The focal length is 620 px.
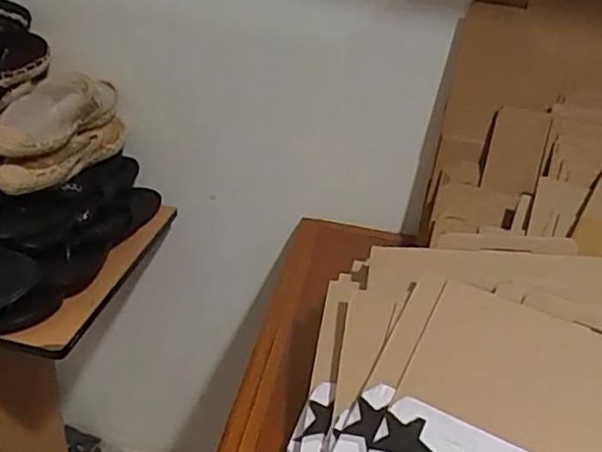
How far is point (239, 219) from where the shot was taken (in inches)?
43.06

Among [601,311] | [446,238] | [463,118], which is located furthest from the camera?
[463,118]

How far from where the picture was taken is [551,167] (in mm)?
836

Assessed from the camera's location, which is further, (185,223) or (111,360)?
(111,360)

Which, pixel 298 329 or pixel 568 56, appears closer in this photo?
pixel 298 329

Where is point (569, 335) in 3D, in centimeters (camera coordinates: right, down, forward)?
(23.9, 9.7, 56.6)

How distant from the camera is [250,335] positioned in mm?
1217

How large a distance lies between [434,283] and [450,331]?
0.047 metres

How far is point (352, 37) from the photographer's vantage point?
100.1 cm

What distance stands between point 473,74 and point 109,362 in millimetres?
937

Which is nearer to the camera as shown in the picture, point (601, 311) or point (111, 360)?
point (601, 311)

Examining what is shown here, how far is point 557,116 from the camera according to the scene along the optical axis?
34.02 inches

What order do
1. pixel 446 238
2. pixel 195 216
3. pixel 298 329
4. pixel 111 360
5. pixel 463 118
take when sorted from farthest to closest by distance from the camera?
pixel 111 360 > pixel 195 216 > pixel 463 118 > pixel 298 329 > pixel 446 238

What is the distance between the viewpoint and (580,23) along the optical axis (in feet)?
2.816

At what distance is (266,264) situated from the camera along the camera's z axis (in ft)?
3.697

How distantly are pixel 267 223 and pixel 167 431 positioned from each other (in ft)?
1.937

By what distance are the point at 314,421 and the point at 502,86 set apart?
0.670m

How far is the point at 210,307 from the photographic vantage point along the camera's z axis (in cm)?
123.0

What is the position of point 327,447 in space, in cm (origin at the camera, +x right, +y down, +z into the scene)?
(2.4, 20.0, 56.5)

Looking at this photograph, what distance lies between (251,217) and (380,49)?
0.354 metres

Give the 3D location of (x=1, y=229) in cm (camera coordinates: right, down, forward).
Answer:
(-40.2, 0.5, 82.1)

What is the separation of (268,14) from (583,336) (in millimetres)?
795

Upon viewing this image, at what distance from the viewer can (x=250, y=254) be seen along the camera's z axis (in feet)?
3.716
